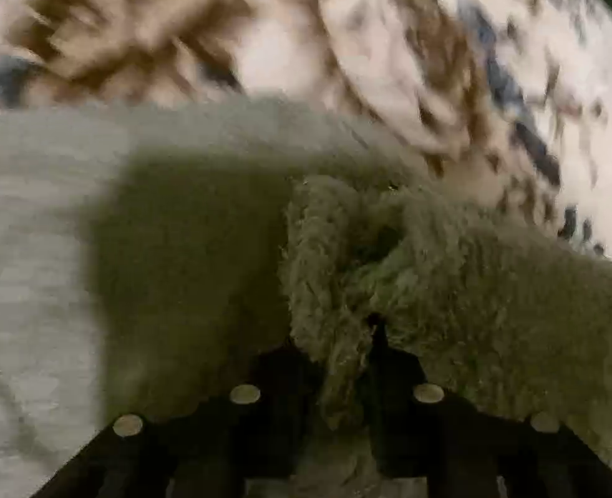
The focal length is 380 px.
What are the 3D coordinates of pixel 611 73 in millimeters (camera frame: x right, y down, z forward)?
(333, -186, 284)

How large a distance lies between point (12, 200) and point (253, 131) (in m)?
0.111

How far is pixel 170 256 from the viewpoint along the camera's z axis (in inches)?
5.57

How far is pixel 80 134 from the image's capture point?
0.445 ft

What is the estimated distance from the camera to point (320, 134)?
0.550 ft

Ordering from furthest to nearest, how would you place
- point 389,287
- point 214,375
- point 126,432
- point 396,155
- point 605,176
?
point 605,176 → point 396,155 → point 214,375 → point 389,287 → point 126,432

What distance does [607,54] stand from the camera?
0.290 metres

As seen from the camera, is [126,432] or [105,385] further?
[105,385]

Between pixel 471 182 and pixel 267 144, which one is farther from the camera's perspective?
pixel 471 182

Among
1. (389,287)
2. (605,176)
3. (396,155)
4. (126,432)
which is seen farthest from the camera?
(605,176)

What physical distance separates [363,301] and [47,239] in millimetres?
122

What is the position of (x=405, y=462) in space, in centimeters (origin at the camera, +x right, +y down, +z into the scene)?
(2.1, 4.8, 7.3)

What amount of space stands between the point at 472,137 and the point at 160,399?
0.712 ft

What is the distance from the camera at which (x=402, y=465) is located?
7.3 centimetres

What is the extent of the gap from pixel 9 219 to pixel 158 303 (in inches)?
2.91

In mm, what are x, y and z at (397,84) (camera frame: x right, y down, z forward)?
(52, -94, 200)

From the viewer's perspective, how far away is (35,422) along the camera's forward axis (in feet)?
0.374

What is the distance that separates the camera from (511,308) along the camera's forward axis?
11.9 cm

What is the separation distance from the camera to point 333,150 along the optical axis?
16.7 centimetres

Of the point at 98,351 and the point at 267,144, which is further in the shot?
the point at 267,144

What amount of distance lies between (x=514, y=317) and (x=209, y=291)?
0.113 metres

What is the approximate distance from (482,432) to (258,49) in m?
0.190

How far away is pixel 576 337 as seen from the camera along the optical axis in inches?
4.56
